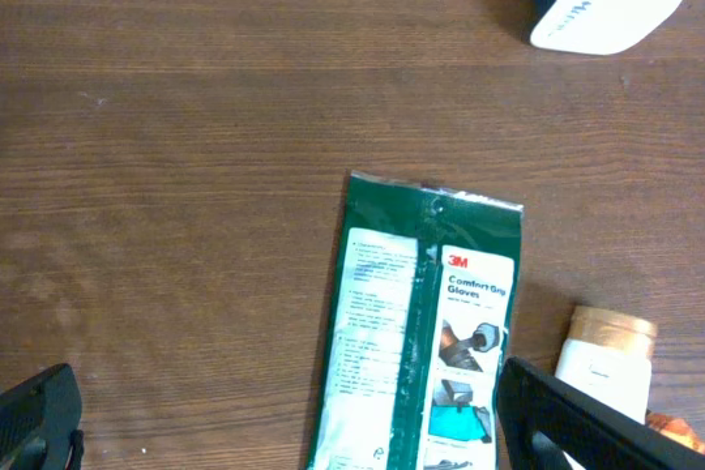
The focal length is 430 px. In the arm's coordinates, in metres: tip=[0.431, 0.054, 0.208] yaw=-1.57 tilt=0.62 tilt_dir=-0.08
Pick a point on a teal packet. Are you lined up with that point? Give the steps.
Teal packet: at (427, 261)
Going straight down, the gripper lands at: (271, 330)
Gap right in the picture ≈ 0.114 m
Gap up in the picture ≈ 0.051 m
Picture right, in the arm's axes = (cos(yaw), sin(yaw)) = (cos(-1.57), sin(-1.57)) = (0.001, -1.000)
Picture up, in the arm's axes = (-sin(yaw), cos(yaw)) = (1.000, 0.001)
Move = gap right · picture right + gap up · picture up = 0.114 · (0.001, -1.000) + 0.051 · (1.000, 0.001) = (0.051, -0.114) m
New position = tip + move = (0.431, 0.054) + (0.051, -0.114) = (0.482, -0.060) m
Length of the move = √(0.051² + (-0.114)²) = 0.125 m
Lined up (within 0.02 m)? 0.125 ≥ 0.02, so no
